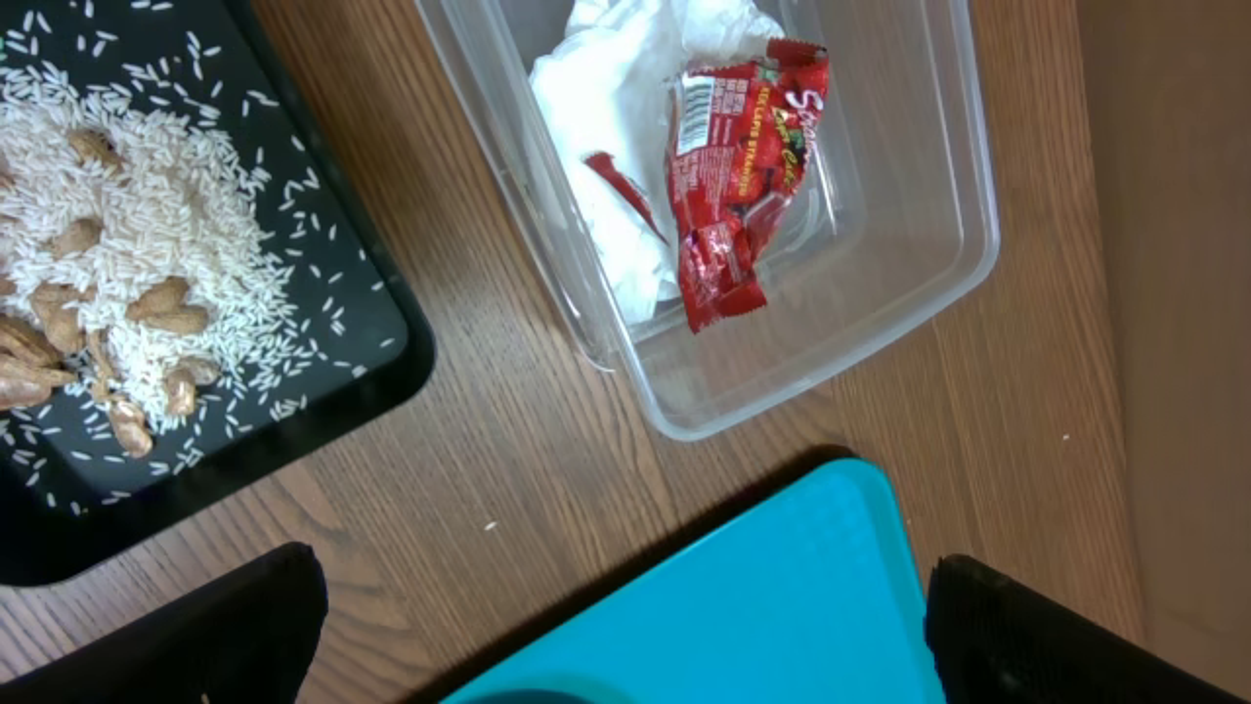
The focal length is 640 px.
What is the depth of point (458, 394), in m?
0.319
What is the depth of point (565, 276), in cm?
32.1
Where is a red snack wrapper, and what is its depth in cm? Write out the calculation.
Position in the image: (749, 106)
Opposite edges: (724, 315), (754, 61)
Size in pixels = sqrt((754 - 724)**2 + (315 - 61)**2) = 256 px
True size ~ 11.3 cm
Distance = focal length * true size / size in pixels = 640 * 11.3 / 256 = 28.2 cm
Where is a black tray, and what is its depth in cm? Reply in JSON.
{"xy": [120, 499], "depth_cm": 27.4}
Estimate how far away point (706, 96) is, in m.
0.262
